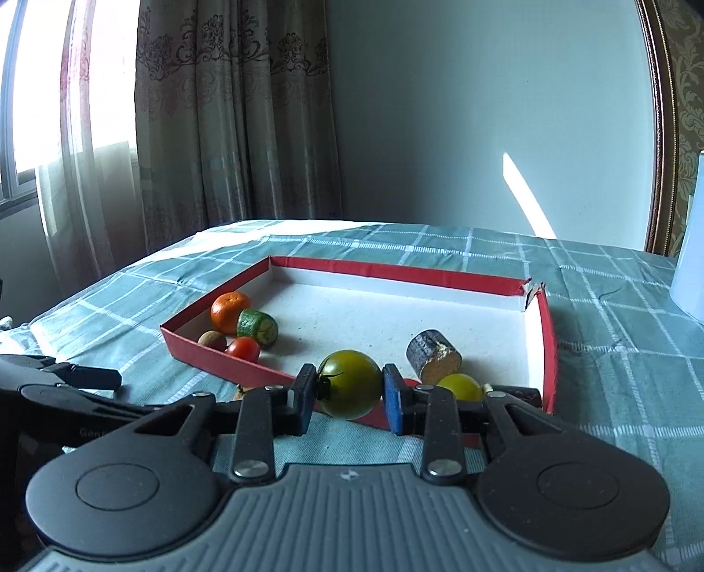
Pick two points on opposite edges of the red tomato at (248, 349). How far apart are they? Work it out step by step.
Real size ~ 2.5 cm
Opposite edges: (230, 343), (259, 353)
Size in pixels = sqrt((259 - 230)**2 + (353 - 343)**2) = 31 px
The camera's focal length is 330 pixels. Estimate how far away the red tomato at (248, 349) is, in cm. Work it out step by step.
Distance = focal length * real size / size in pixels = 330 * 2.5 / 31 = 26.6 cm
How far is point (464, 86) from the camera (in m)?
0.924
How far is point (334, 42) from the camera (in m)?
1.128
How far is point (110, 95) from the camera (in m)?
0.654
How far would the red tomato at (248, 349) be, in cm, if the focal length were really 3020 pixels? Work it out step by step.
Distance = focal length * real size / size in pixels = 3020 * 2.5 / 31 = 243.5 cm
